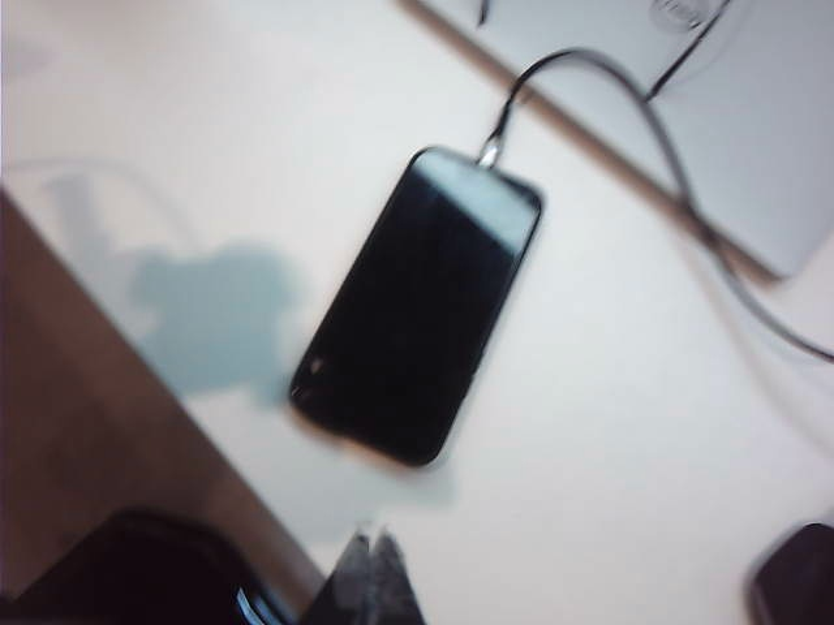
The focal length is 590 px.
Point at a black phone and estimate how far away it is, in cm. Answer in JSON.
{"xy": [388, 363], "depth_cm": 29.4}
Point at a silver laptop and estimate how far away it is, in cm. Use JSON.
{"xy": [746, 110], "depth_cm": 34.3}
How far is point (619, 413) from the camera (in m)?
0.299
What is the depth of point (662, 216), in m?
0.335
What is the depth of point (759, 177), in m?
0.330
